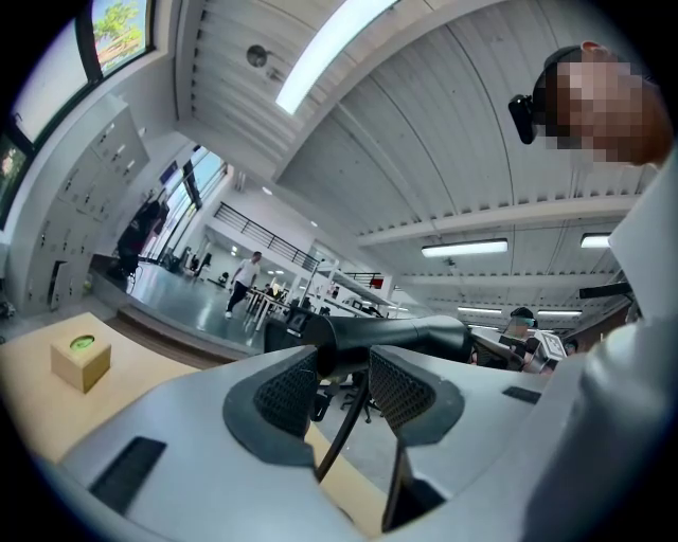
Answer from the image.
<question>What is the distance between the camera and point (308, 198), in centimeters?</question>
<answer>257.1 cm.</answer>
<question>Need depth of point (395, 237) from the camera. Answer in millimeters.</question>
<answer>2517 mm.</answer>
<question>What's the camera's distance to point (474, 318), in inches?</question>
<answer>141.9 in.</answer>
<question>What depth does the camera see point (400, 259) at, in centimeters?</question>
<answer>347.7 cm.</answer>
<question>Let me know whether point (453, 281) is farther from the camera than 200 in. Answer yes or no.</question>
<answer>No.</answer>
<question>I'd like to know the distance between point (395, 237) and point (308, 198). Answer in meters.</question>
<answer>1.598 m.</answer>
